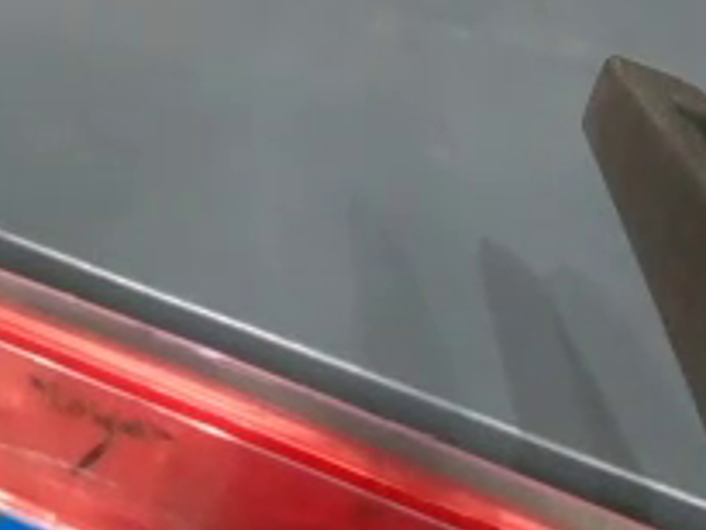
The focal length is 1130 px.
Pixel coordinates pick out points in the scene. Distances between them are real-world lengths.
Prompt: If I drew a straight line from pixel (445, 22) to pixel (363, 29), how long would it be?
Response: Just about 15mm.

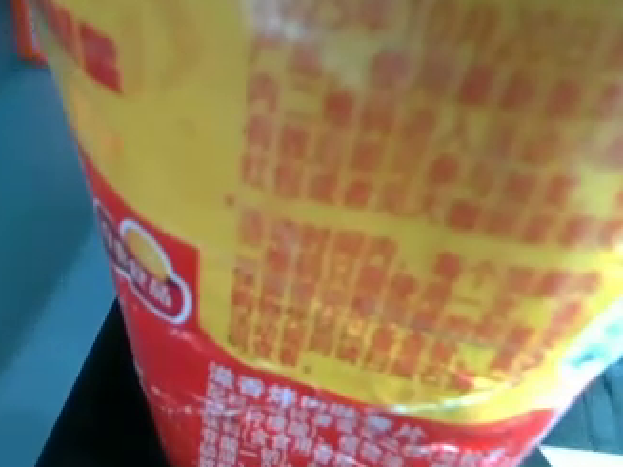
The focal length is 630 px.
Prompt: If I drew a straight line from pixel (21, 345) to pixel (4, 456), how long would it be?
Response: Just about 68mm.

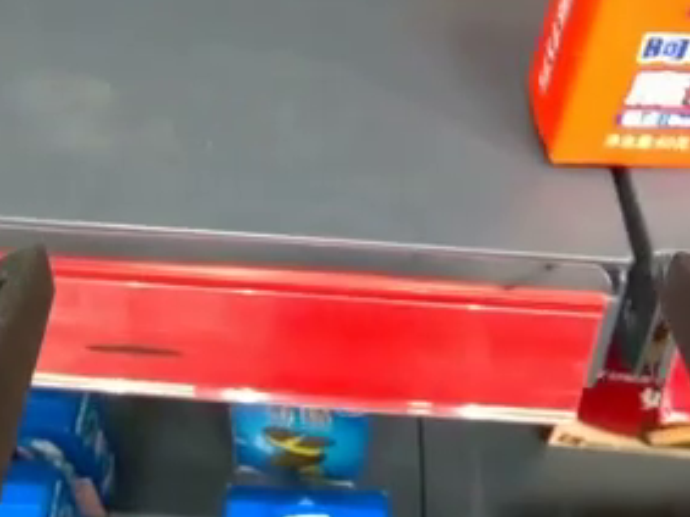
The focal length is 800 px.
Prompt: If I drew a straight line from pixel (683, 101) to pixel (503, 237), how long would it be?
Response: Just about 57mm.

